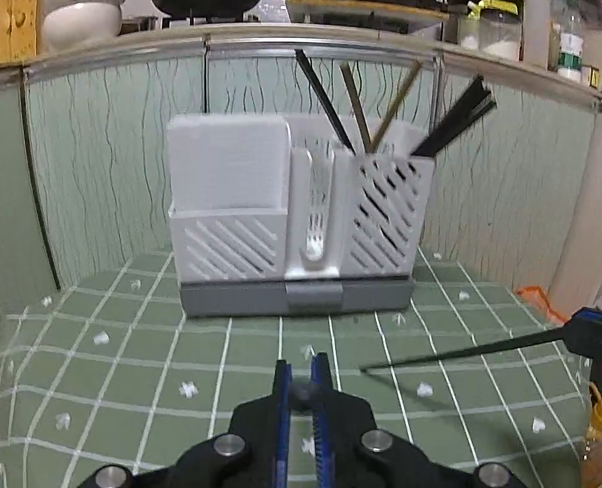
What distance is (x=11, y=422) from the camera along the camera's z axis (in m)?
0.220

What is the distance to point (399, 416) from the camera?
26.0 centimetres

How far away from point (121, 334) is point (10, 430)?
146 mm

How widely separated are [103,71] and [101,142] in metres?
0.155

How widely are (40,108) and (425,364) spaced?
2.920ft

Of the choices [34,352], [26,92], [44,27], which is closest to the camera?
[34,352]

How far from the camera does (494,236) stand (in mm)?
797

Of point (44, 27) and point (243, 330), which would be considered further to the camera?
point (44, 27)

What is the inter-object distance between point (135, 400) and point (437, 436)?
0.772 ft

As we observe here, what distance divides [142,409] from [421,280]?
1.144 ft

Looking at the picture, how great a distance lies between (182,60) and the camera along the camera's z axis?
647 millimetres

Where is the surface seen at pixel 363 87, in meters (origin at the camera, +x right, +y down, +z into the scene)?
(0.120, -0.303, 0.678)

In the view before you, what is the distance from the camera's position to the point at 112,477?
5.8 cm

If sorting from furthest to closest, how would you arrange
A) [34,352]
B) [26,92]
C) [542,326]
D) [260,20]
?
[260,20] > [26,92] > [542,326] > [34,352]

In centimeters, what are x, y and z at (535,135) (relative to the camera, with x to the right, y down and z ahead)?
(51.2, -25.1, 69.0)

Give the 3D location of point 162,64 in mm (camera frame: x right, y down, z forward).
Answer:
(-268, -360, 648)

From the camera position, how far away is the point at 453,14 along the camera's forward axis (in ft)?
2.877

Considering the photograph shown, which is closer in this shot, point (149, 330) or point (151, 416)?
point (151, 416)

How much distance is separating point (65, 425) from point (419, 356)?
30.9 centimetres

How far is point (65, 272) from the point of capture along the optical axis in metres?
0.852

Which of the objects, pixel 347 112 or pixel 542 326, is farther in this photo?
pixel 347 112

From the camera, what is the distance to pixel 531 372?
0.301 m

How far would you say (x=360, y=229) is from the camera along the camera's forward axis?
348mm
